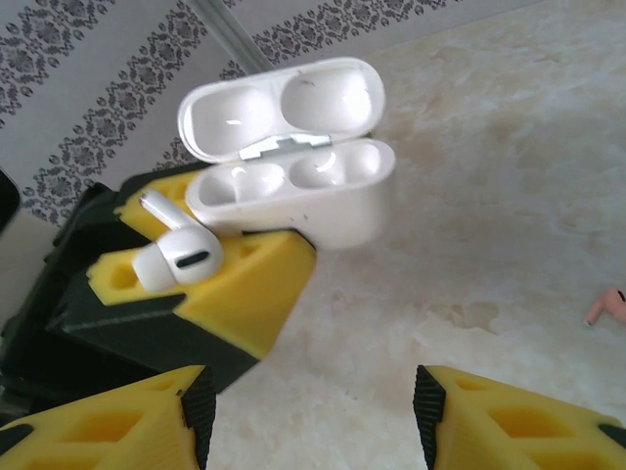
In the photo, the pink earbud near column 608, row 306 appears, relative to the case near column 294, row 196, more to the right.
the on-screen vertical direction for getting the case near column 294, row 196 to the pink earbud near column 608, row 306 is down
Compared with the pink earbud near column 608, row 306, the case near column 294, row 196 is, in distance from the camera, closer.
